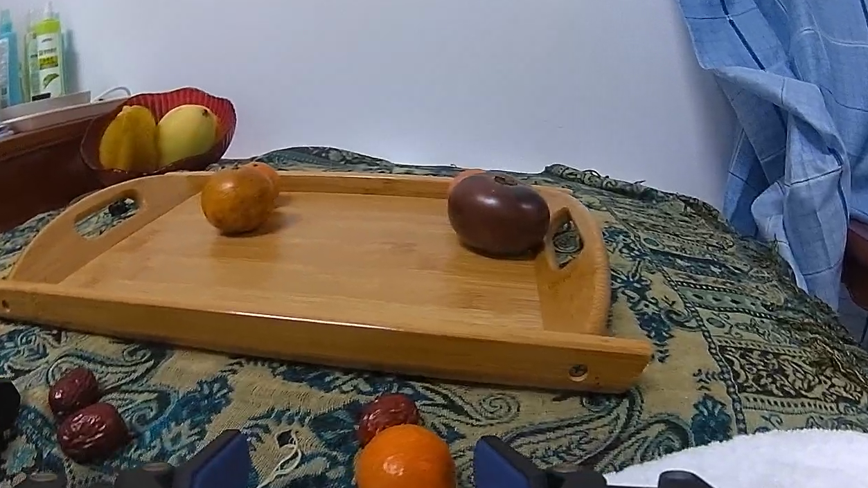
Operator: Set the gripper width for the dark purple fruit at (498,217): how wide is it? (Unit: centimetres)
Robot: 6.3 centimeters
Operator: If I'm looking through this camera, how far away is the dark purple fruit at (498,217)? (Unit: centimetres)
Robot: 29.7 centimeters
Operator: What depth does the camera see the tray at (359,273) at? (Unit: centimetres)
Robot: 29.7 centimeters
